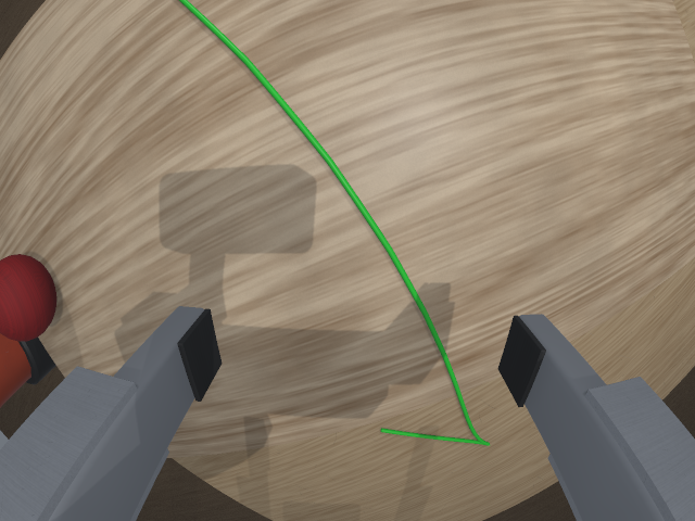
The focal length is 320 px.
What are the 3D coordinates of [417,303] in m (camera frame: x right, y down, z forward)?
(0.040, 0.025, 0.178)

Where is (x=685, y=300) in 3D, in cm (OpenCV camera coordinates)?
(33.7, 4.0, 18.5)

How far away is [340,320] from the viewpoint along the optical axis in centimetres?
18.5

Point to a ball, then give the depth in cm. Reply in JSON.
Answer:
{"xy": [25, 297], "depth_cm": 13.6}

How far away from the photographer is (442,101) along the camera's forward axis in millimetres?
144

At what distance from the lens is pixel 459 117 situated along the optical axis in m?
0.147

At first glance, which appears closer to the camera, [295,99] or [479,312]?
[295,99]

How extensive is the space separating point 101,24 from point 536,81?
27.2cm

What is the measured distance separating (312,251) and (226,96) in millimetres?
97

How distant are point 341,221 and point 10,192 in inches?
11.21

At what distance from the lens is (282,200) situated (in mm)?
162

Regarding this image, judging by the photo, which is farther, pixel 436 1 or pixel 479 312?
pixel 479 312

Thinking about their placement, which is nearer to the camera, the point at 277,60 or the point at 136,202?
the point at 277,60

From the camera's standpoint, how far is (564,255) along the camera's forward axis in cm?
17.1

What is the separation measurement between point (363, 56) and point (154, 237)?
6.15 inches

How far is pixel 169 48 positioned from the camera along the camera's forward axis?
0.432 ft

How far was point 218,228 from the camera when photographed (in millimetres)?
167

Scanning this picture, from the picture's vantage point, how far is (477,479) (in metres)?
0.250
